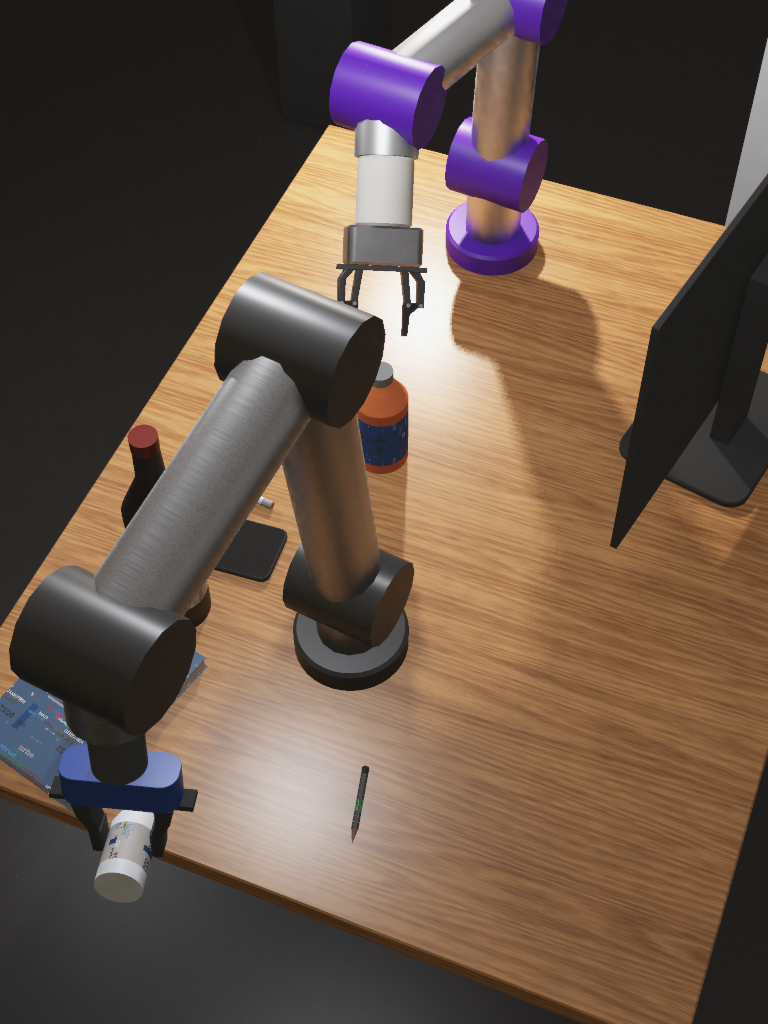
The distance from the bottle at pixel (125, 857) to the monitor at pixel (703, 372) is 0.82m.
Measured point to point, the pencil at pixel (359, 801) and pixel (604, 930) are 0.28m apart.
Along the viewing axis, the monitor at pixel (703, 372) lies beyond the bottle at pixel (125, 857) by 0.37m.
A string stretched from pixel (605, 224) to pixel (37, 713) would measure 1.04m.
